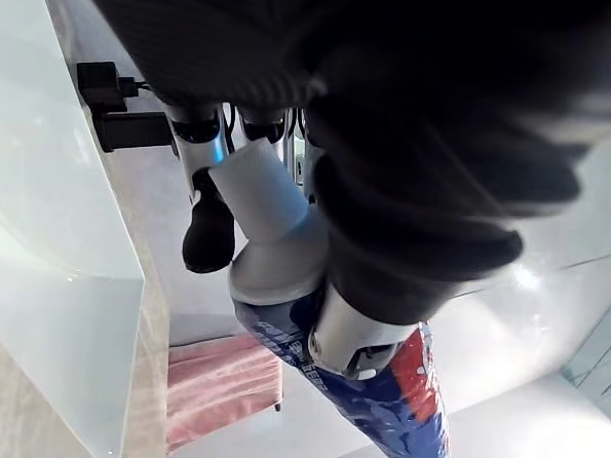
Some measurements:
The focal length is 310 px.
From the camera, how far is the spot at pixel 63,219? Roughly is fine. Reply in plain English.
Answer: About 15 inches.
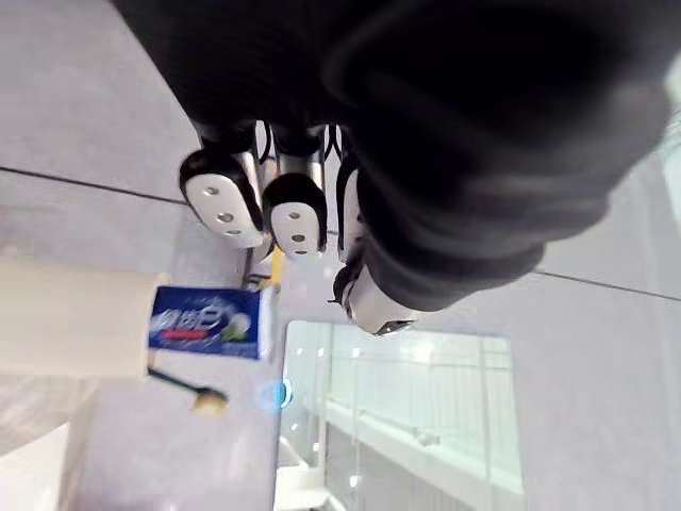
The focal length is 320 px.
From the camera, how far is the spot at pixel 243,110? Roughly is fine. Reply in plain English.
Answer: About 3 inches.
